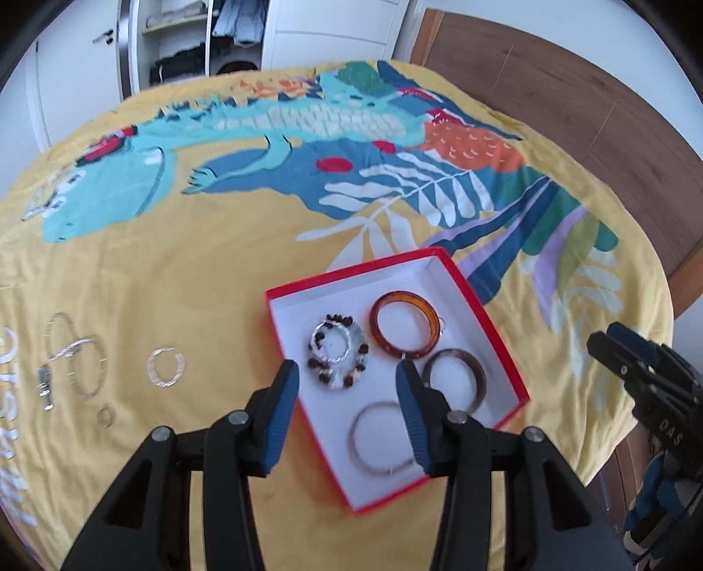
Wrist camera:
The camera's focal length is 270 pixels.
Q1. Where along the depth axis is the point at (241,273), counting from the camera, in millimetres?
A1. Looks like 273 mm.

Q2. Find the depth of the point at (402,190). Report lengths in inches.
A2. Approximately 16 in.

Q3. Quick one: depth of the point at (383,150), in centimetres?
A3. 47 cm.

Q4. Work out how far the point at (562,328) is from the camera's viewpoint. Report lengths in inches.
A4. It's roughly 12 in from the lens.

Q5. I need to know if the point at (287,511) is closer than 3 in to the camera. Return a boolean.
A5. False

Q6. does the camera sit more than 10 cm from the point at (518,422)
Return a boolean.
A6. True

